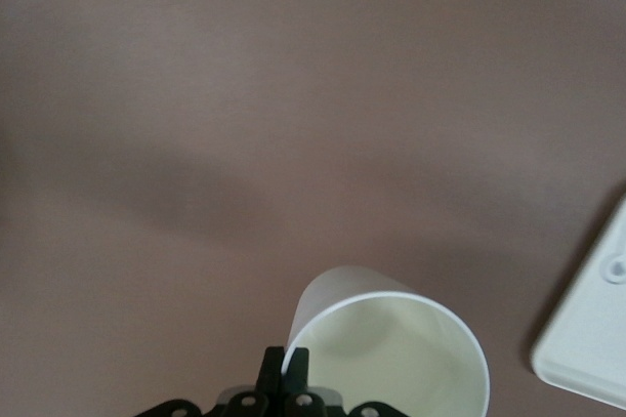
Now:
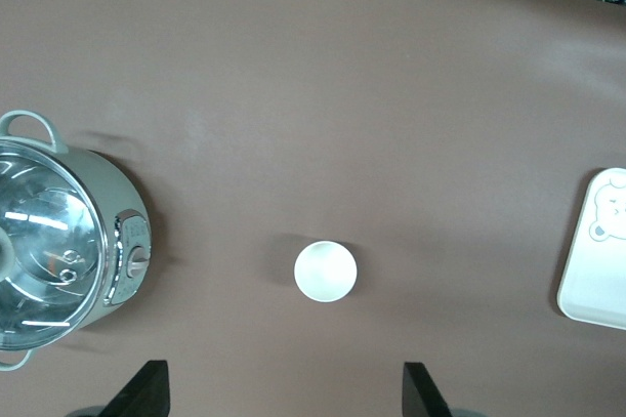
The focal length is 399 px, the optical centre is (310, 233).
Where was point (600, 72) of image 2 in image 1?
out of view
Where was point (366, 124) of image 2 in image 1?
[294, 42]
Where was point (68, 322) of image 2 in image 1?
out of view
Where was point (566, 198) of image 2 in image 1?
[582, 212]
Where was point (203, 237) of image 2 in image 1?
[28, 183]
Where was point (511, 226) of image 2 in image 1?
[491, 241]
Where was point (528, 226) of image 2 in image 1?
[515, 245]
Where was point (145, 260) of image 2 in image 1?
out of view
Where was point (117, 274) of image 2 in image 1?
out of view
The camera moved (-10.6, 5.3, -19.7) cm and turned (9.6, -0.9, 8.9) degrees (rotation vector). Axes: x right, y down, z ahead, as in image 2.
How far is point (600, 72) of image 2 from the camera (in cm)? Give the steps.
Match in image 1: out of view, so can't triangulate
Depth by eye ≈ 54.0 cm
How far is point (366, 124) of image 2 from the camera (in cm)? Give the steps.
Match in image 1: (294, 42)
Lens distortion: small
Corrected for the turn = (294, 42) rotated by (-9.6, 0.9, -8.9) degrees = (278, 123)
Parallax in x = 278 - 366 = -88 px
Pixels from centre = 278 - 310 = -32 px
Depth = (focal length · move right - pixels from centre · move ahead) / parallax = (399 · (-10.6) - (-32) · (-19.7)) / (-88) = (-4229.4 - 630.4) / (-88) = -4859.8 / (-88) = 55.2 cm
